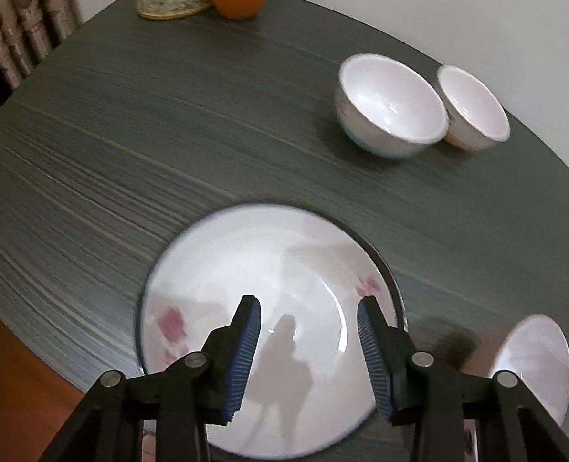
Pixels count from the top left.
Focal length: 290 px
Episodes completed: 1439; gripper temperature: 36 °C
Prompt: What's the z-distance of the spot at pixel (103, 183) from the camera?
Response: 217 mm

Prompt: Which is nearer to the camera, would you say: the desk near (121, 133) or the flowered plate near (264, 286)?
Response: the flowered plate

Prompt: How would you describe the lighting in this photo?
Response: The scene is brightly and fairly evenly lit, with soft shadows.

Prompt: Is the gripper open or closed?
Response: The gripper is open, with a clear gap between its two black fingers.

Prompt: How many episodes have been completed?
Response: 1439 episodes have been completed.

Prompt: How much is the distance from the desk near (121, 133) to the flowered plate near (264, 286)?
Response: 192 mm

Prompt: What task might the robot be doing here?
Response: It seems to be handling dishes on a table, though the exact task isn't clear from one photo.

